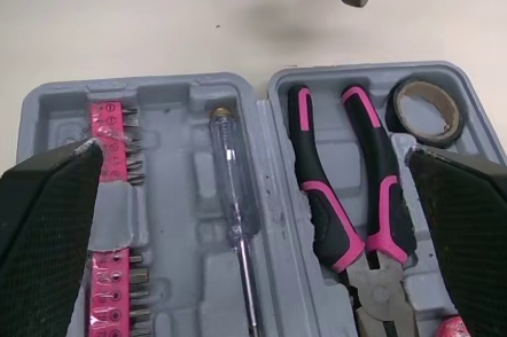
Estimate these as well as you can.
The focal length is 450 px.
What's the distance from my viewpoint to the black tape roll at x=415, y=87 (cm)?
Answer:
25.3
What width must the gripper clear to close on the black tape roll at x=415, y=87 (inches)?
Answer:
1.7
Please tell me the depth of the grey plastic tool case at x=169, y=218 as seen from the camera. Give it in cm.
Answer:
21.1
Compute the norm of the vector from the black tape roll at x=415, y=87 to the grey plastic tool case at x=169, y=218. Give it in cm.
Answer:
15.4
